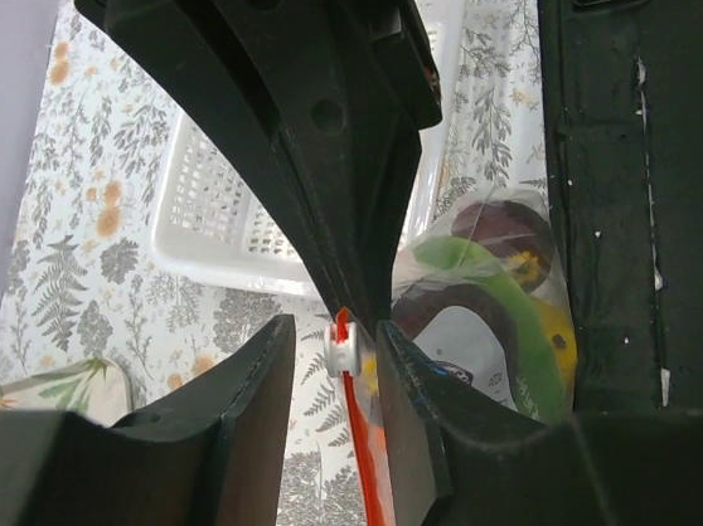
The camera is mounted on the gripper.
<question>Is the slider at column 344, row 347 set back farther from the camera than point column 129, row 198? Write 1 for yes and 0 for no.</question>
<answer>0</answer>
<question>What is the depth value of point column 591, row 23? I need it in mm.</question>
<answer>Roughly 463 millimetres from the viewpoint.</answer>
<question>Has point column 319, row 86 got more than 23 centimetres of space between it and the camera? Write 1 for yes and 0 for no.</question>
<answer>0</answer>
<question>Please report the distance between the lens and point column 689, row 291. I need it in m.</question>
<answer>It's about 0.385 metres away.</answer>
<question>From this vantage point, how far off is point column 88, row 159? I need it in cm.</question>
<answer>It's about 66.5 centimetres away.</answer>
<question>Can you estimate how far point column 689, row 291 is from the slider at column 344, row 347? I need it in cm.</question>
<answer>Around 35.7 centimetres, point to point.</answer>
